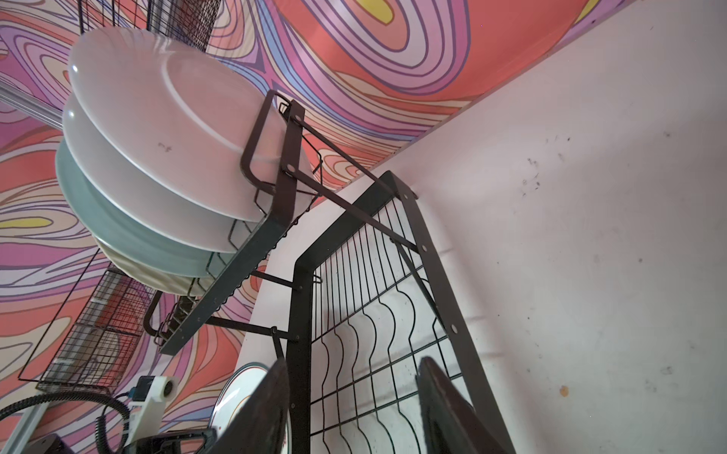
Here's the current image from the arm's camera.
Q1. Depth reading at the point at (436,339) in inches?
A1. 11.2 in

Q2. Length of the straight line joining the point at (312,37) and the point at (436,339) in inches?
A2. 18.5 in

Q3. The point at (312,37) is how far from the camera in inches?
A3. 16.9 in

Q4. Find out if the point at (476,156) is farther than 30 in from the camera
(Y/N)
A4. N

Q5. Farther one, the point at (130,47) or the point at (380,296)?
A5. the point at (380,296)

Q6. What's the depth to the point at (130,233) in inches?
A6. 7.9 in

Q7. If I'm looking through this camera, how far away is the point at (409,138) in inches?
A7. 21.5 in

